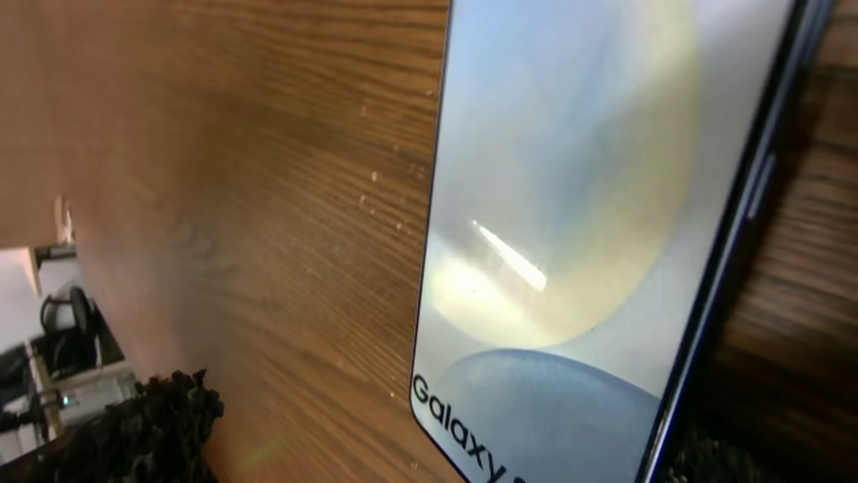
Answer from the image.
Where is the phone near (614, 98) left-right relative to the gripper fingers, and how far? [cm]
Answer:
4 cm to the right
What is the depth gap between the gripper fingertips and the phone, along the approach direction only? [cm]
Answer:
~2 cm
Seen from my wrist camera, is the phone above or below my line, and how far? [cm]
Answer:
6 cm up
